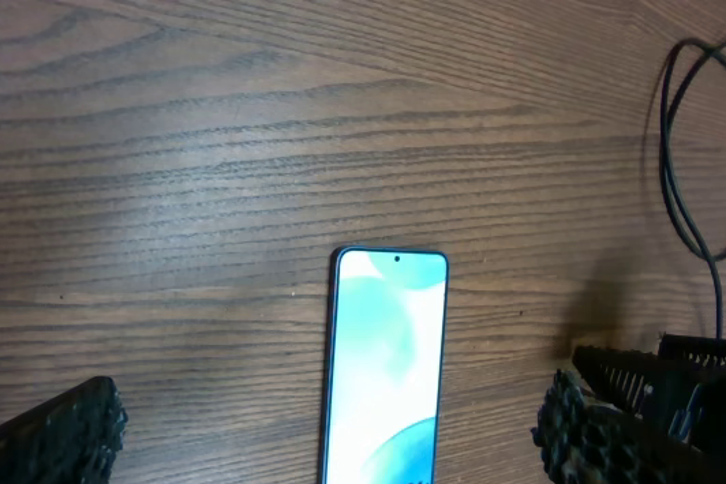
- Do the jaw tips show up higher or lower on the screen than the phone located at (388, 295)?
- lower
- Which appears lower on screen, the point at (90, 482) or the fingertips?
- the point at (90, 482)
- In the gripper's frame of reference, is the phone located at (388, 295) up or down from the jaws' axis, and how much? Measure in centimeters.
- 6 centimetres down
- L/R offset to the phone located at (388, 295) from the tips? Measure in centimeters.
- 3 centimetres right
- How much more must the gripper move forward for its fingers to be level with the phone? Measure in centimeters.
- 14 centimetres
